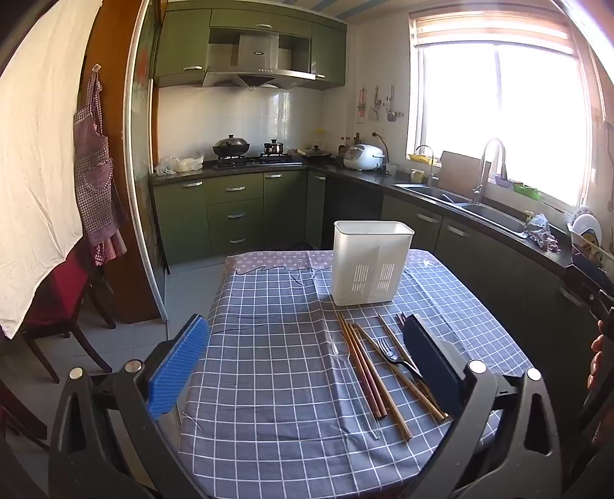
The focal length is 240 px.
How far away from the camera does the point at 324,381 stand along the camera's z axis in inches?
11.90

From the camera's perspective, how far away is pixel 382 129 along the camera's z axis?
1.77 m

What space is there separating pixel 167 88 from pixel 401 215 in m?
2.19

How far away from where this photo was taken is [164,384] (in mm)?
65

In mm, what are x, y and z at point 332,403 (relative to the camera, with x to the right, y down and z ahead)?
(36, 204, 268)

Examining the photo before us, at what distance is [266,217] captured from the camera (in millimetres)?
1968

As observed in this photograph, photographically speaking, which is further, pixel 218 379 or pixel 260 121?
pixel 260 121

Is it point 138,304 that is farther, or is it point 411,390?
point 138,304

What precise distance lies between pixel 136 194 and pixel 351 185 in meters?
1.32

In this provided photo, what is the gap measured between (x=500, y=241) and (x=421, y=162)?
3.449 feet

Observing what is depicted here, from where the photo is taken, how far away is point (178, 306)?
141.9 cm

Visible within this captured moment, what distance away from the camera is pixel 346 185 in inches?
60.29

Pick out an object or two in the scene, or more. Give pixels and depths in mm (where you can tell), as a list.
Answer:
- white plastic utensil holder (370, 263): 412 mm
- red chair (58, 291)
- black fork (393, 355): 338 mm
- blue checked cloth (269, 364): 325 mm

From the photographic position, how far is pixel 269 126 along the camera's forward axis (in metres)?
2.12

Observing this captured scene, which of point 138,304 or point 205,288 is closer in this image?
point 138,304

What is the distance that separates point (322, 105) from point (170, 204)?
1.90m

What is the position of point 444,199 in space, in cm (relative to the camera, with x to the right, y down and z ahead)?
(78.2, -29.5, 113.9)

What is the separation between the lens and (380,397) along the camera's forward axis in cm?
27.3
